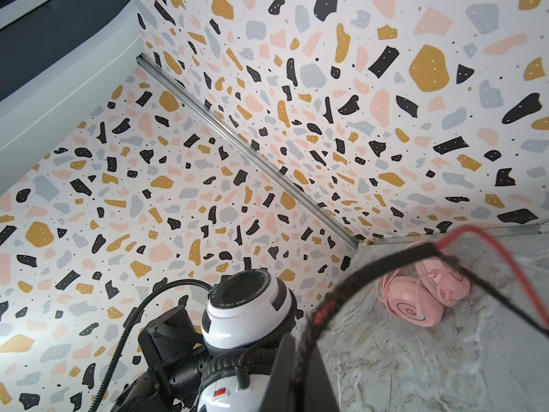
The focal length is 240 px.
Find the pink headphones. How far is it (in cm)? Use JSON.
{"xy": [413, 297], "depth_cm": 43.5}
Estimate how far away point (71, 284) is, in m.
0.646
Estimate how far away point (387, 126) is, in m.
0.472
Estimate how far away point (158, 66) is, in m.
0.773
